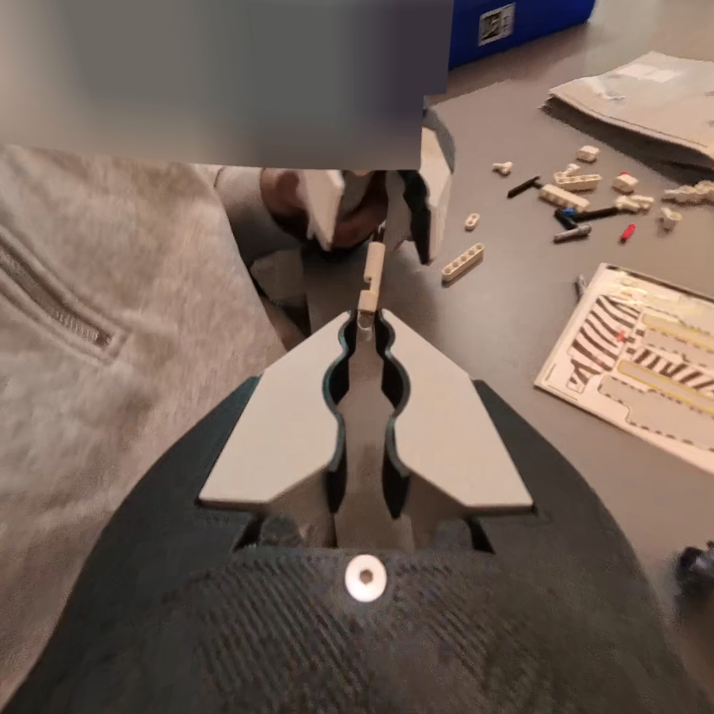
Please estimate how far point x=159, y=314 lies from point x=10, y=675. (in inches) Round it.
6 inches

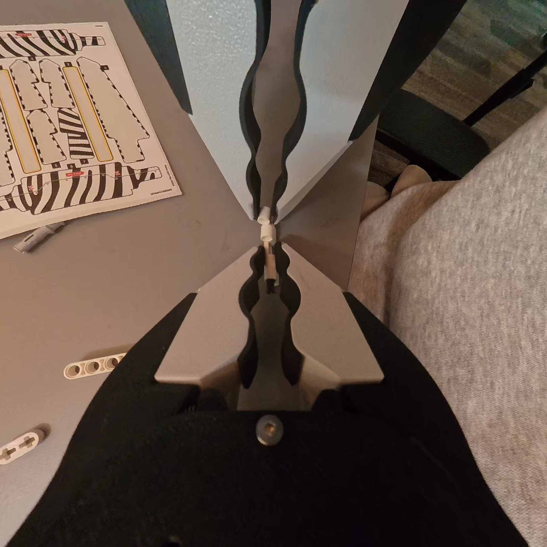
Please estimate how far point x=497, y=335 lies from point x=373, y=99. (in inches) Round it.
5 inches

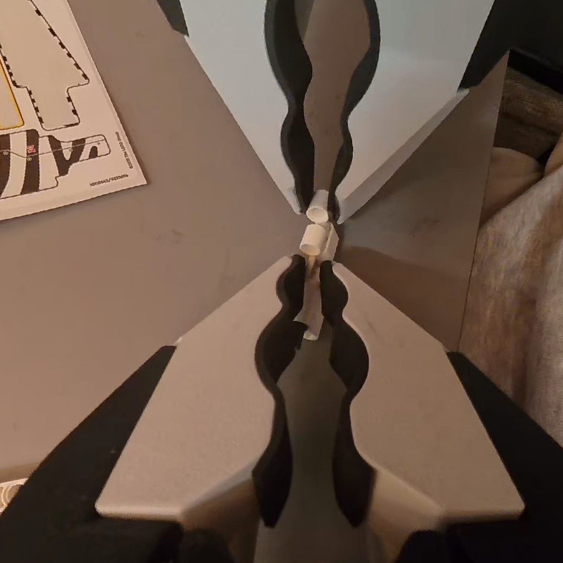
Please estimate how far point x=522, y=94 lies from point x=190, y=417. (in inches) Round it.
54 inches

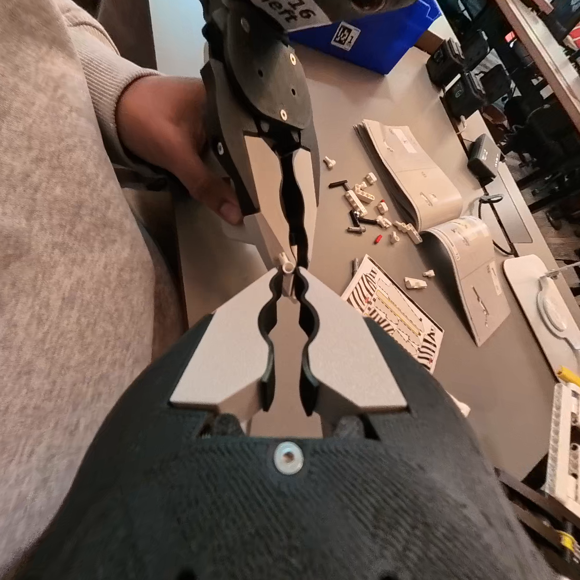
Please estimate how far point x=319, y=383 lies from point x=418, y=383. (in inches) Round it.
1 inch

